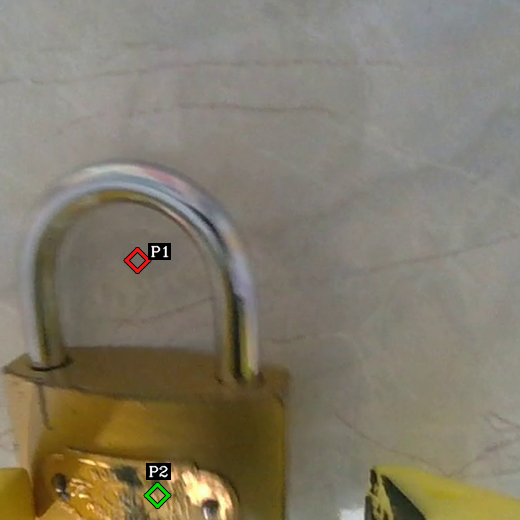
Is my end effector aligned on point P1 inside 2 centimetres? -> no
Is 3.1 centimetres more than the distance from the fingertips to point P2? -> yes
